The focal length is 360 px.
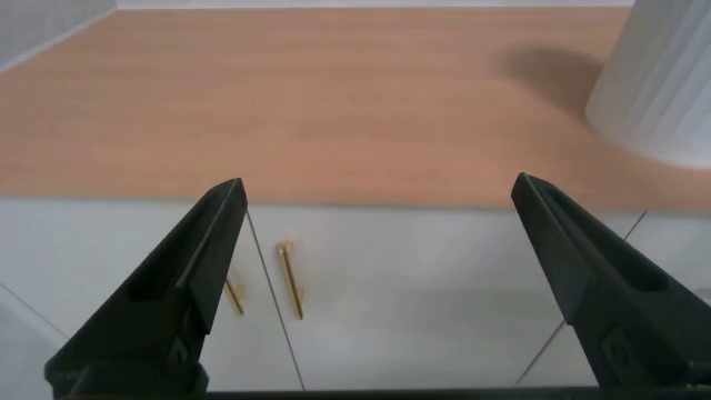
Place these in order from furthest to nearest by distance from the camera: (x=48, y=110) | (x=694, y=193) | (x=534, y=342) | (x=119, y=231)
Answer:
(x=534, y=342), (x=48, y=110), (x=119, y=231), (x=694, y=193)

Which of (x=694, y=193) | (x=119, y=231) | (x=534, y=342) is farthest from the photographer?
(x=534, y=342)

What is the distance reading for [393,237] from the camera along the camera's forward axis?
0.350 metres

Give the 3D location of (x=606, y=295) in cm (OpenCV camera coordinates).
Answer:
(5.8, 2.1, 8.1)

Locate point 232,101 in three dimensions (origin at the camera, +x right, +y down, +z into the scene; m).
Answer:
(-0.147, -0.123, 0.438)

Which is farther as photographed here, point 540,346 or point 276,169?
point 540,346

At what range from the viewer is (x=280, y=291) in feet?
1.444

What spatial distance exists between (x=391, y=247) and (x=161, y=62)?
445 millimetres

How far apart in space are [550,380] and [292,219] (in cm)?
61.6

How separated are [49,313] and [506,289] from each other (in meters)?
0.642

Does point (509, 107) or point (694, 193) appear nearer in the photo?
point (694, 193)

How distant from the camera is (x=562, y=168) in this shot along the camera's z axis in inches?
12.95

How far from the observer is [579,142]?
359 mm

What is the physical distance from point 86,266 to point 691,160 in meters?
0.631

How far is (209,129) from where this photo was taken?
39.3 centimetres

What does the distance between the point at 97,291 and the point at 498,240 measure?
50.0 centimetres

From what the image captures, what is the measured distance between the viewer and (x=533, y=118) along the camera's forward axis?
15.52 inches

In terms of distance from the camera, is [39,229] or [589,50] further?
[589,50]

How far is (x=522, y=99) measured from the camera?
0.426 metres

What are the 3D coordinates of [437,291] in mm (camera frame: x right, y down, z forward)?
(99, 106, 425)

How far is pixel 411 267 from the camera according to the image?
38.8 centimetres

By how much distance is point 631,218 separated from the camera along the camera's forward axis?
0.322 metres

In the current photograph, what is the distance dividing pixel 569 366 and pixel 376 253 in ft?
1.524
